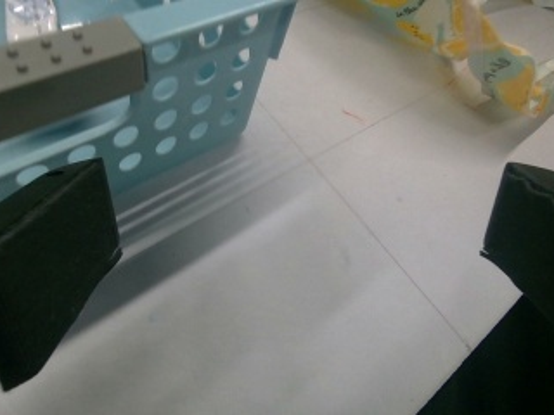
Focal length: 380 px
Does the spot at pixel (418, 38) sit beyond the 100 mm mark from the camera? (Y/N)
Y
Tell me the distance between the spot at pixel (118, 274) and the spot at pixel (108, 51).
about 86 mm
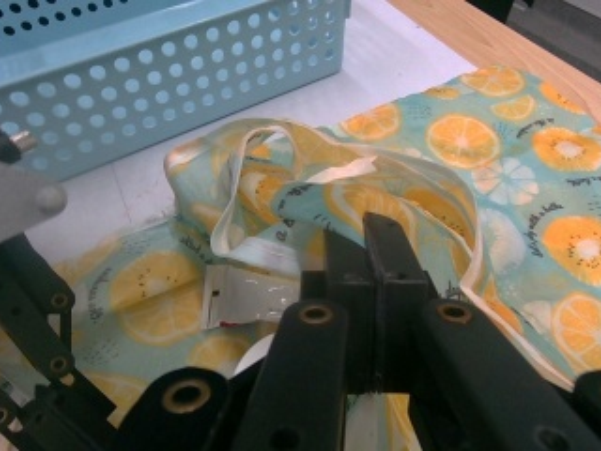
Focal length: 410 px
Does the spot at pixel (284, 220) sit beyond the 100 mm mark from the camera? (Y/N)
Y
Tell me the distance between the spot at pixel (166, 183) and the spot at pixel (57, 164).
about 71 mm
